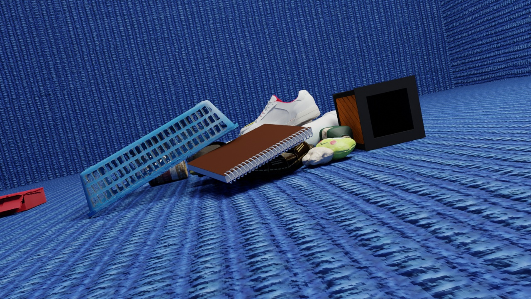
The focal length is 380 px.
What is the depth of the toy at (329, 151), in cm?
80.2
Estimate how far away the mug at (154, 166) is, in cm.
121.2
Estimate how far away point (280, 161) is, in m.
0.78
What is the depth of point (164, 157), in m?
0.85
